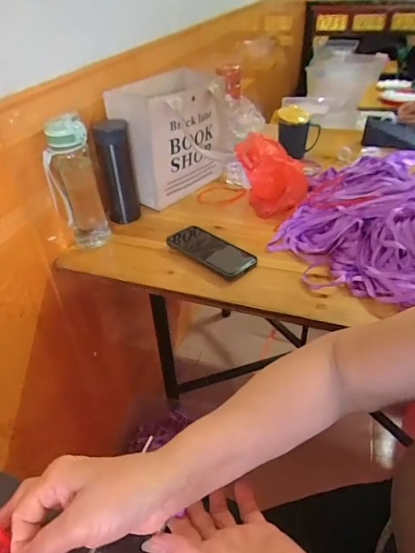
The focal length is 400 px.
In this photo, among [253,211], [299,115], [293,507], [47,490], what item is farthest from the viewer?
[299,115]

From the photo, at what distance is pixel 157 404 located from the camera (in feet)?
3.94

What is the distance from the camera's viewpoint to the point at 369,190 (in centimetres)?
72.8

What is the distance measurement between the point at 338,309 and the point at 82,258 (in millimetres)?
451

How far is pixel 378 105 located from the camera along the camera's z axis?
2.42 m

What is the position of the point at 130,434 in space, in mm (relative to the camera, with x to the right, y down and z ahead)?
(-218, 448, 1139)

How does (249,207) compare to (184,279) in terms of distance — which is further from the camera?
(249,207)

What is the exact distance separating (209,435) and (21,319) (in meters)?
0.48

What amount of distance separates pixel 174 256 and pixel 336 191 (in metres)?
0.33

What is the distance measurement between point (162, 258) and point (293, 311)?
0.854 ft

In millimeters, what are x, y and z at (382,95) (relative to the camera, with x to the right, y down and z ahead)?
(1062, -1104, 2448)

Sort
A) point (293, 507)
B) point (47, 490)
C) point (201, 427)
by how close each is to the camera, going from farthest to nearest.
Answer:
point (293, 507) > point (201, 427) > point (47, 490)

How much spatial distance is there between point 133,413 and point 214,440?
894 mm

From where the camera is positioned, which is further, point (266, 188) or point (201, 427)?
point (266, 188)

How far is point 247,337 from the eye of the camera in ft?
4.99

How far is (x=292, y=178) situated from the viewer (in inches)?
33.72

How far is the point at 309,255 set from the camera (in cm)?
70.8

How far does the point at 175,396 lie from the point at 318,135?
32.83 inches

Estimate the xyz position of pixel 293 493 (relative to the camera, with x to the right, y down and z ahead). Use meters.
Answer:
(0.191, 0.483, 0.895)

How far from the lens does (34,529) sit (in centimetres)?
29.0

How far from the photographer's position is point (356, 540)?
51.8 centimetres

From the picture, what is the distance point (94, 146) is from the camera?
733 millimetres

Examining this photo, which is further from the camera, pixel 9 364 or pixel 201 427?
pixel 9 364
